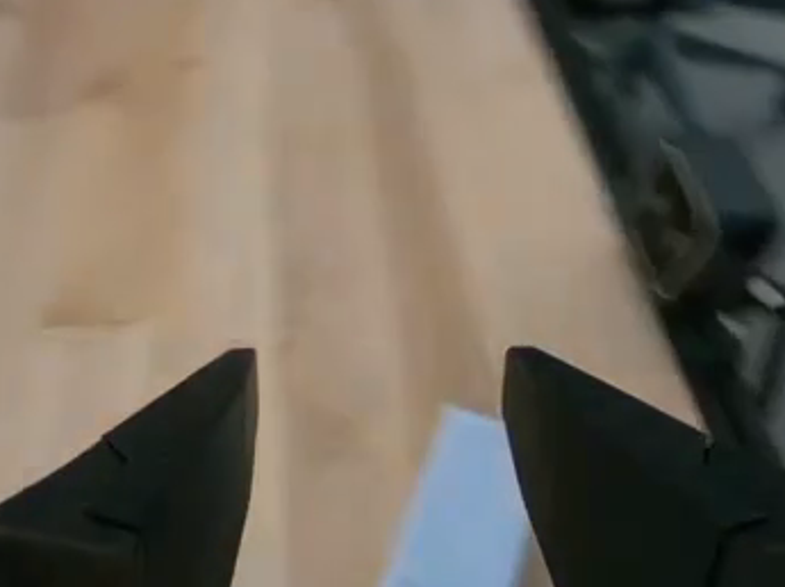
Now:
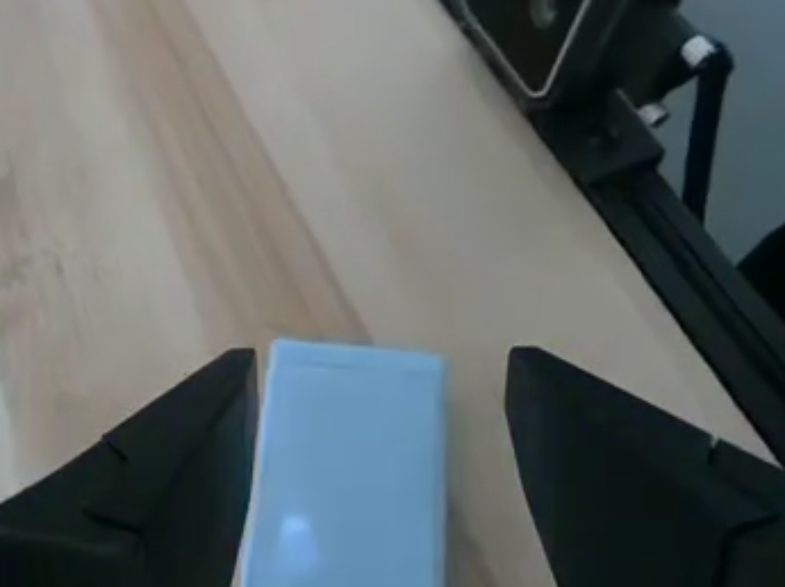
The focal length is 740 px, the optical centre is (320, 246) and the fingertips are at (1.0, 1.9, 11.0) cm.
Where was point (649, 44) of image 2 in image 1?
[732, 281]
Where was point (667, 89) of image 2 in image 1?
[749, 317]
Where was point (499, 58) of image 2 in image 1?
[647, 263]
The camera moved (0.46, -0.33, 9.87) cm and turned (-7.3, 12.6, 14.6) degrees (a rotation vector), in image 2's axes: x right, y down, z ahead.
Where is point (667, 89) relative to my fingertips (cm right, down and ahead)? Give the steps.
In image 1: (749, 317)
Lens distortion: small
With the camera's turn undone = (749, 317) rotated by (7.3, -12.6, -14.6) degrees = (548, 140)
Shift in x = 548 - 667 = -119 px
Pixels from centre = 548 - 320 = 228 px
Depth = (focal length * move right - pixels from centre * move ahead) / shift = (740 * 0.46 - 228 * 9.87) / (-119) = (340.4 - 2250.36) / (-119) = -1909.96 / (-119) = 16.1 cm
Right of the camera = (x - centre x) * depth / focal length = (667 - 320) * 16.1 / 740 = 7.5 cm
Down from the camera = (y - centre y) * depth / focal length = (89 - 246) * 16.1 / 740 = -3.4 cm
Offset = (right, down, depth) - fingertips = (7.5, -3.4, 16.1) - (1.0, 1.9, 11.0) = (6.5, -5.3, 5.1) cm
Would closing now pinch that exact spot? no
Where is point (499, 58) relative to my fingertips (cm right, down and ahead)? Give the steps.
In image 1: (647, 263)
Lens distortion: small
With the camera's turn undone = (647, 263) rotated by (7.3, -12.6, -14.6) degrees = (454, 112)
Shift in y = 112 - 58 = 54 px
Pixels from centre = 112 - 246 = -134 px
Depth = (focal length * move down - pixels from centre * move ahead) / shift = (740 * (-0.33) - (-134) * 9.87) / 54 = (-244.2 - (-1322.58)) / 54 = 1078.38 / 54 = 20.0 cm
Right of the camera = (x - centre x) * depth / focal length = (499 - 320) * 20.0 / 740 = 4.8 cm
Down from the camera = (y - centre y) * depth / focal length = (58 - 246) * 20.0 / 740 = -5.1 cm
Offset = (right, down, depth) - fingertips = (4.8, -5.1, 20.0) - (1.0, 1.9, 11.0) = (3.8, -7.0, 9.0) cm
Would closing now pinch that exact spot? no
